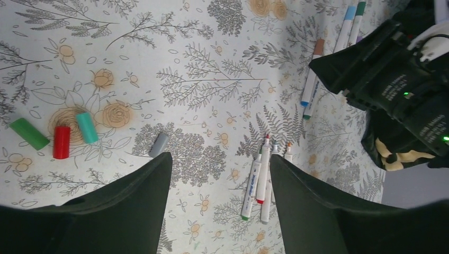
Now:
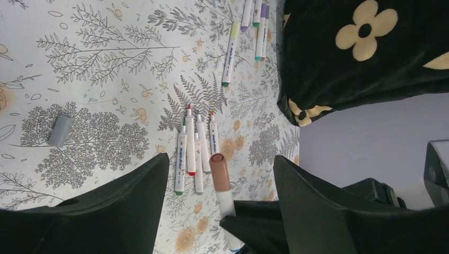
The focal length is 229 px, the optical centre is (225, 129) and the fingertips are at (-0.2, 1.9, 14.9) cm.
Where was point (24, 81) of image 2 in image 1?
[142, 104]
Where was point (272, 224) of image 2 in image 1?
out of view
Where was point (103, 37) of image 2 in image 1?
[204, 70]
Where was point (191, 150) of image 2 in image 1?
[263, 178]
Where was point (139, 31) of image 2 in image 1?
[233, 64]
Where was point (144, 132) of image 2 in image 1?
[223, 155]
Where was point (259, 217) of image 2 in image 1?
out of view
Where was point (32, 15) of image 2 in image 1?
[157, 53]
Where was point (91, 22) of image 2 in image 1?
[197, 57]
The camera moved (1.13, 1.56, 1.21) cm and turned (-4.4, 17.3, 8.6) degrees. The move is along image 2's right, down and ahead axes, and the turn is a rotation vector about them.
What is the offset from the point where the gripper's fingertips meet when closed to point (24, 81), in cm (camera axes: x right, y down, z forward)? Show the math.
Same point in image 1: (142, 104)
Lens distortion: small, but the parallax is too slight for a reliable depth
Depth by eye: about 20.1 cm
Right of the camera: about -18.0 cm
Down from the camera: about -4.3 cm
From the fingertips = (right, down, depth) - fingertips = (-18.0, -4.3, 20.1) - (-0.2, 1.9, 14.9) = (-17.8, -6.2, 5.2) cm
Would the fingertips close on that exact spot? no
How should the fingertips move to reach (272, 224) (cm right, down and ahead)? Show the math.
Same point in image 1: out of view, so can't triangulate
Depth by eye: about 17.7 cm
Right of the camera = (x - centre x) * depth / focal length = (272 - 225) * 17.7 / 229 = 3.6 cm
Down from the camera = (y - centre y) * depth / focal length = (224 - 129) * 17.7 / 229 = 7.3 cm
From the fingertips = (right, down, depth) - fingertips = (3.6, 7.3, 17.7) - (-0.2, 1.9, 14.9) = (3.8, 5.4, 2.8) cm
Would the fingertips close on that exact spot? no
